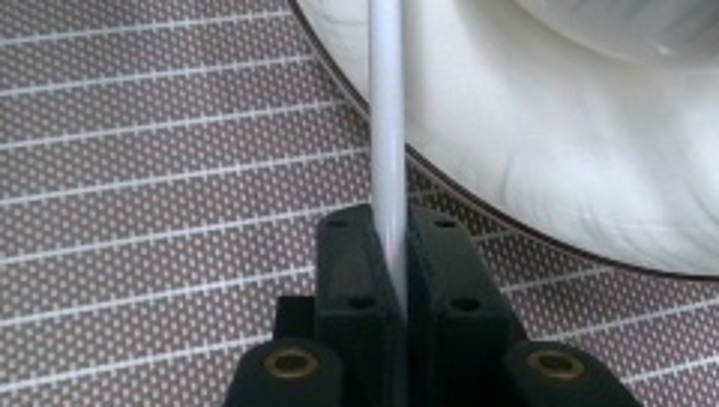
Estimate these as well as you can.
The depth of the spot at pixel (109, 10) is 15.1 cm.
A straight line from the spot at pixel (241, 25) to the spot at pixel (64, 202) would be 5.9 cm long.
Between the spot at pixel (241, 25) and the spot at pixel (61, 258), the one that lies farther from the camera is the spot at pixel (241, 25).
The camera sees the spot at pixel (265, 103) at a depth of 15.2 cm.
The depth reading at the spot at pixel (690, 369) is 15.2 cm.
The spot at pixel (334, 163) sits 15.0 cm from the camera.
